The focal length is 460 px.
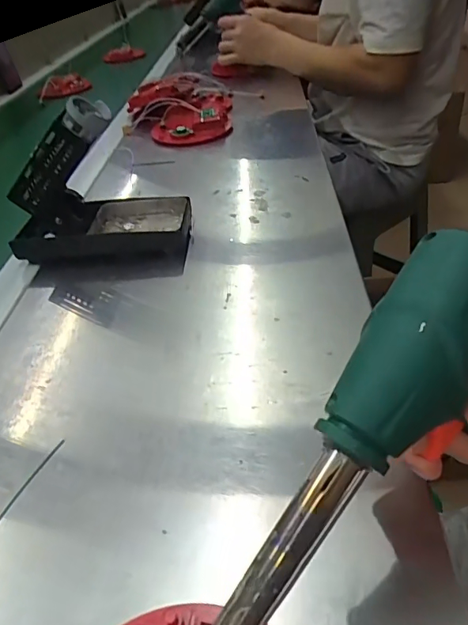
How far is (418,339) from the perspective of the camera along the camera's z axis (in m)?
0.147

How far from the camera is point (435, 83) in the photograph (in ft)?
3.057

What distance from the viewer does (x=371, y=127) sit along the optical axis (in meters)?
0.969

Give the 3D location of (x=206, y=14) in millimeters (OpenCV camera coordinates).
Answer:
(-72, -788, 1225)

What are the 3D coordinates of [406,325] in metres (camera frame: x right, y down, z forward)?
(0.056, 0.004, 0.151)

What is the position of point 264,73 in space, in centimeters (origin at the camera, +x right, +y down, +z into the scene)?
(6.9, -54.4, 105.2)

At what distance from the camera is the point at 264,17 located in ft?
3.806

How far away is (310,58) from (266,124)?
351 millimetres

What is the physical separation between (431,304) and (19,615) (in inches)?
8.71

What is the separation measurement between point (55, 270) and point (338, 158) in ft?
2.402

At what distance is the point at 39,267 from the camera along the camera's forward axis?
0.464 meters

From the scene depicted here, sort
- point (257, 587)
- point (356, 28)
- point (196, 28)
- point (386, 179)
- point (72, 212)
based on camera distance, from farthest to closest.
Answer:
1. point (196, 28)
2. point (386, 179)
3. point (356, 28)
4. point (72, 212)
5. point (257, 587)

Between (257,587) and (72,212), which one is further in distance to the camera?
(72,212)

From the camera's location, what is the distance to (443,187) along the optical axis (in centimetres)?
204.0

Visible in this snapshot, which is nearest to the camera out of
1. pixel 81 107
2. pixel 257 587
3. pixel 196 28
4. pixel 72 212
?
pixel 257 587

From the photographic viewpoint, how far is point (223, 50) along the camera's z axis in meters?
1.134

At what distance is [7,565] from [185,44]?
1.615 metres

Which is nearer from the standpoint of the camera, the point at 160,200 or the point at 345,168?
the point at 160,200

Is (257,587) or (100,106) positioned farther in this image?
(100,106)

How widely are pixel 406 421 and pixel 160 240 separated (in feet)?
1.101

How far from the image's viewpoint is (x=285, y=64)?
1043mm

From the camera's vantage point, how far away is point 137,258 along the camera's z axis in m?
0.453

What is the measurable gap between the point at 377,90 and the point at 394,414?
0.920 meters
